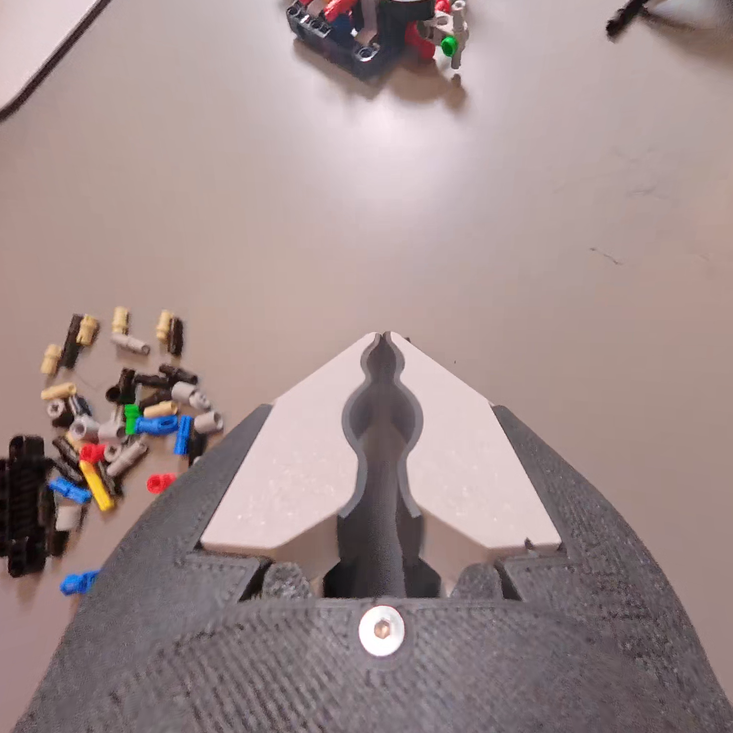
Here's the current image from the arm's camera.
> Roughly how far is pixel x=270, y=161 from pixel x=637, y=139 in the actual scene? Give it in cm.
16.3
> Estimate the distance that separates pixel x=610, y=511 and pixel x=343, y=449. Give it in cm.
5.3
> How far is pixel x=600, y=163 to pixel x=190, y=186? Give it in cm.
18.7
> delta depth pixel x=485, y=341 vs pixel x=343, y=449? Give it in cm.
6.6
